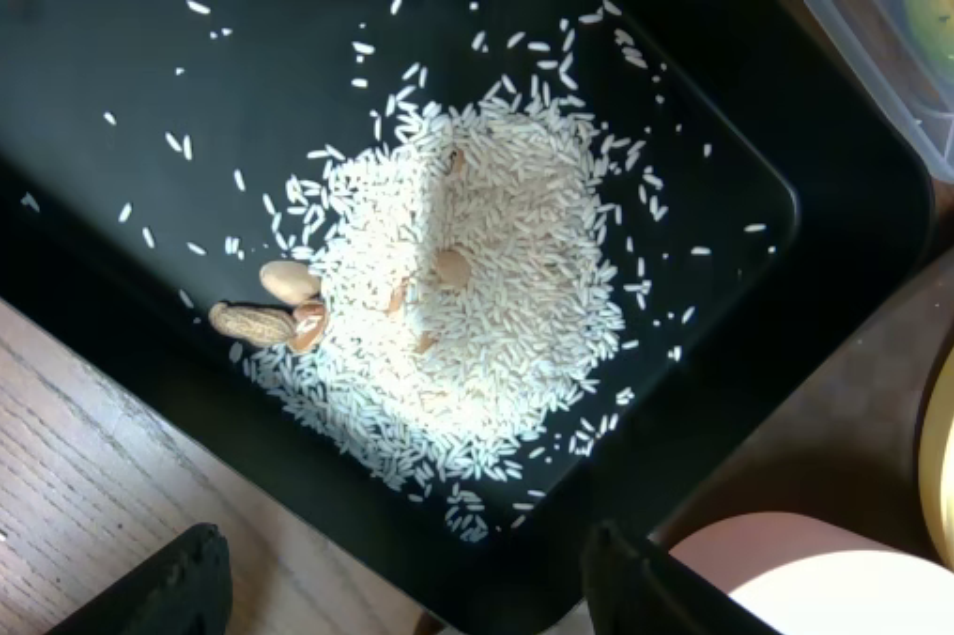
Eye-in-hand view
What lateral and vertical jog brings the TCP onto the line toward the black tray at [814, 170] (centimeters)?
right: 12.9, up: 3.7
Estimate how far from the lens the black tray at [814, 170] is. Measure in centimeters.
18.8
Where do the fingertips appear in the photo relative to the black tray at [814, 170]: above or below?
below
